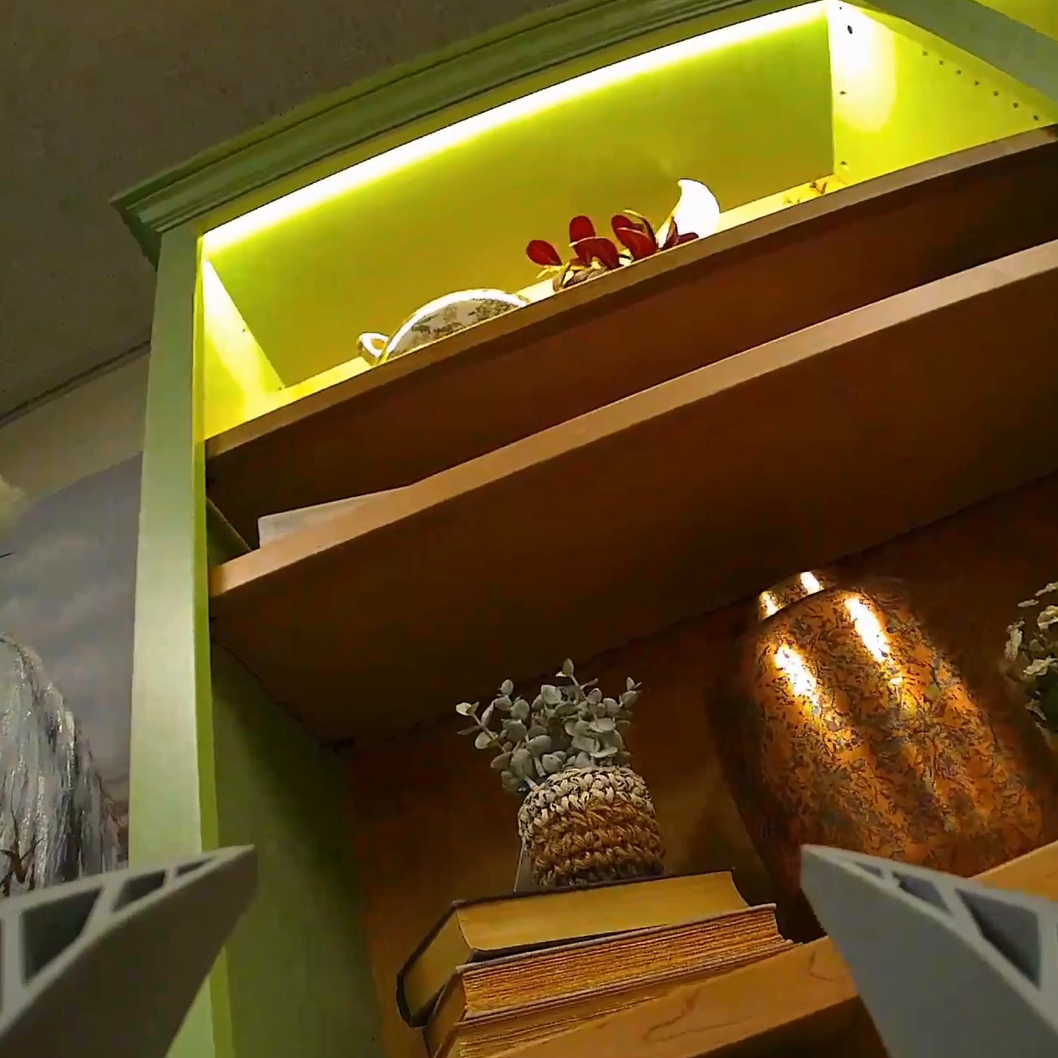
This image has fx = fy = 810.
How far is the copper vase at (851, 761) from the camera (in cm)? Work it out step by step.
Physical span ≈ 17.7 cm
Endpoints: (754, 840), (961, 673)
Apparent span = √((961 - 754)² + (840 - 673)²) = 266 px
Depth = focal length · physical span / apparent span = 810 · 17.7 / 266 = 53.9 cm
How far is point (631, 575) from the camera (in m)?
0.692
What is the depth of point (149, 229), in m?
0.943
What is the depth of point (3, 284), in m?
1.237
